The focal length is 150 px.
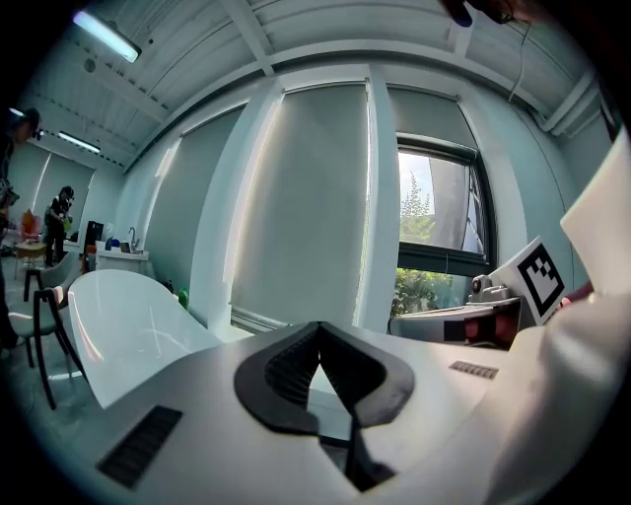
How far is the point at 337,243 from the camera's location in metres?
0.744

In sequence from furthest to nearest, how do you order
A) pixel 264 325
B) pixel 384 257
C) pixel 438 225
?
pixel 264 325 > pixel 438 225 > pixel 384 257

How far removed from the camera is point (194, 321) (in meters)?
0.653

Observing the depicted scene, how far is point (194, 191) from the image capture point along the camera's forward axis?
3.818 feet

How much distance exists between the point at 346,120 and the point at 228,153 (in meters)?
0.848

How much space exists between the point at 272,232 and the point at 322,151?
0.595 metres

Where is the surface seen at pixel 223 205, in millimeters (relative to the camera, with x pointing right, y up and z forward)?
(-559, 274, 781)

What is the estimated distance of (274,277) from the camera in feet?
2.650

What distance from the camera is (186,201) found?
1.171m

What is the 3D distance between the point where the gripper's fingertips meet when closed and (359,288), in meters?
0.626

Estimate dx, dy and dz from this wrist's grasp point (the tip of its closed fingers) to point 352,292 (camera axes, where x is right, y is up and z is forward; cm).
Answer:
(16.3, -14.5, 58.7)

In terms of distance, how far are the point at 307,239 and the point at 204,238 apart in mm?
633

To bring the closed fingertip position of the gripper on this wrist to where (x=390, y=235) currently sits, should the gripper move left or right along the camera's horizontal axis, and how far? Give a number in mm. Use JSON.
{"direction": "right", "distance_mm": 265}

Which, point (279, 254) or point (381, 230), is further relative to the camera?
point (279, 254)

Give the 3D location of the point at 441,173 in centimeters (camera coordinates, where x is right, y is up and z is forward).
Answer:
(89.8, 57.0, 81.7)

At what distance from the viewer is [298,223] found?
80.9 centimetres

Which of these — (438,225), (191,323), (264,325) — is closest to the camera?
(191,323)

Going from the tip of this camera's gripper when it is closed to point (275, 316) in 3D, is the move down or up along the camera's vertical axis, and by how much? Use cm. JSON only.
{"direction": "down", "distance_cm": 30.8}

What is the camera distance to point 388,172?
0.543m

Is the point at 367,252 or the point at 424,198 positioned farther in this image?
the point at 424,198

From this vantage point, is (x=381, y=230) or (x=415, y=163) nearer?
(x=381, y=230)

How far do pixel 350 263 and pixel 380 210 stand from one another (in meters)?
0.295

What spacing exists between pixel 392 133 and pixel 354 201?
400 millimetres

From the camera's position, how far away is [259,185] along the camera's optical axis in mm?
914

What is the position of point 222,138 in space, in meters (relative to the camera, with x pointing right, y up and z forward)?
(-1.017, 1.215, 1.206)

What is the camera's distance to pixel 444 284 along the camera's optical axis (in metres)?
0.783

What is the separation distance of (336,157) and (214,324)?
49.60 inches
